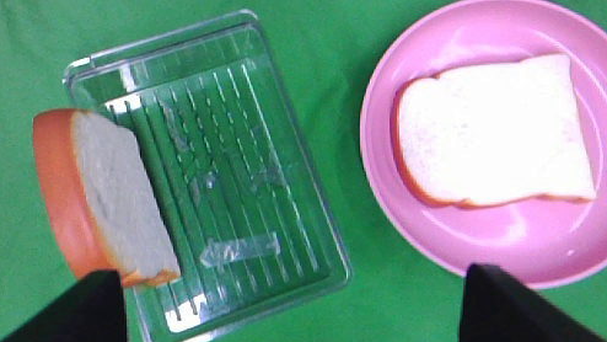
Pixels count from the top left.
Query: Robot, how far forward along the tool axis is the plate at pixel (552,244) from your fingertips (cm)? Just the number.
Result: 27.2
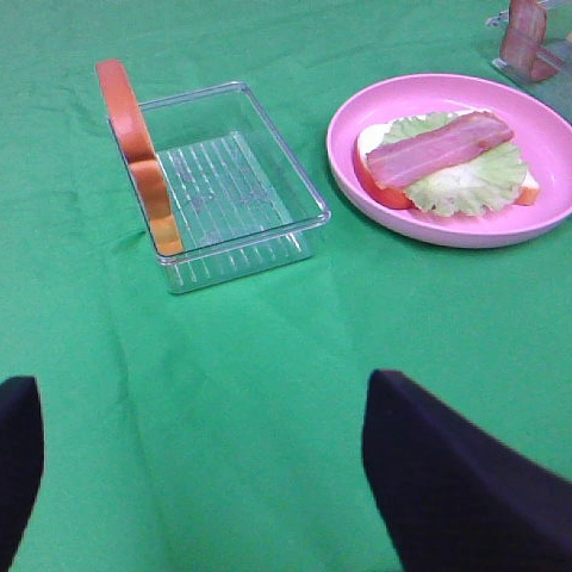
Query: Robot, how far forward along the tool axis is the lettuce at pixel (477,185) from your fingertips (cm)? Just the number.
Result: 35.9
